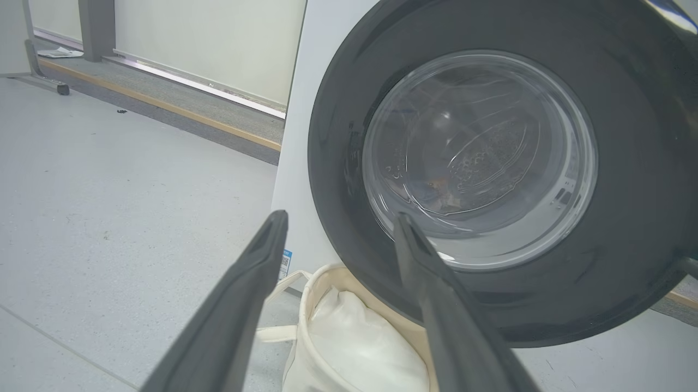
Question: Need to know if the surface at column 172, row 63 is further from the camera than the surface at column 88, row 347. Format: JSON
Answer: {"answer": true}

Question: What's the depth to the surface at column 374, row 354 in cm? Format: JSON
Answer: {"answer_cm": 53.8}

Question: Tell me which of the surface at column 147, row 56 and the surface at column 416, row 85 sits nearer to the lens. Format: JSON
Answer: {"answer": "surface at column 416, row 85"}

Question: From this vantage point, how far off is the surface at column 115, row 33 in cm? Format: JSON
Answer: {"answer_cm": 183.9}

